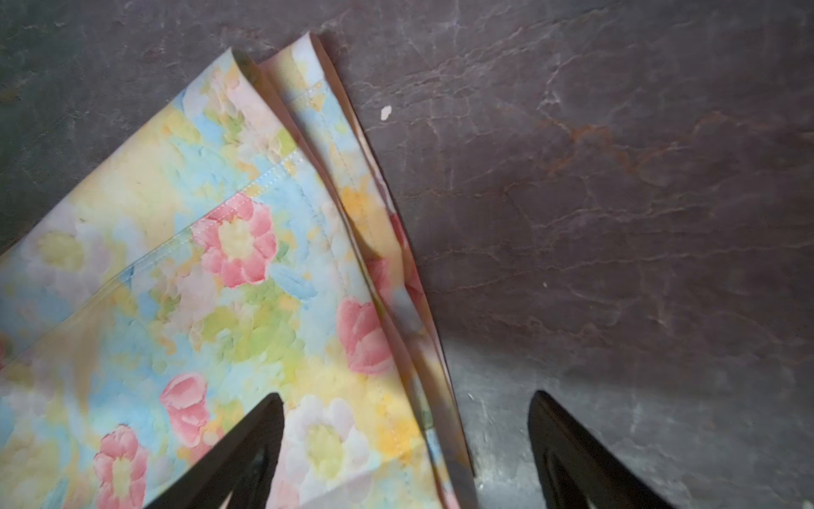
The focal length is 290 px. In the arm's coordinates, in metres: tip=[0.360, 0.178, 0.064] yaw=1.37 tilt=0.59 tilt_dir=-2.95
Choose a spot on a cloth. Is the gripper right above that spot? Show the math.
Cloth: pixel (213, 280)
Where the gripper would land: (418, 372)
Offset right in the image: about -0.110 m
Offset up in the image: about 0.038 m
Image right, in the arm's axes = (cos(yaw), sin(yaw)) = (cos(1.37), sin(1.37)) = (0.199, 0.980)
Image up, in the arm's axes = (-sin(yaw), cos(yaw)) = (-0.980, 0.199)
Move = offset right * image right + offset up * image up = -0.110 * (0.199, 0.980) + 0.038 * (-0.980, 0.199) = (-0.059, -0.100) m
New position = tip + move = (0.360, 0.178) + (-0.059, -0.100) = (0.301, 0.078) m
Distance to move = sqrt((-0.059)^2 + (-0.100)^2) = 0.116 m
Lined up (within 0.02 m)? 0.116 >= 0.02, so no
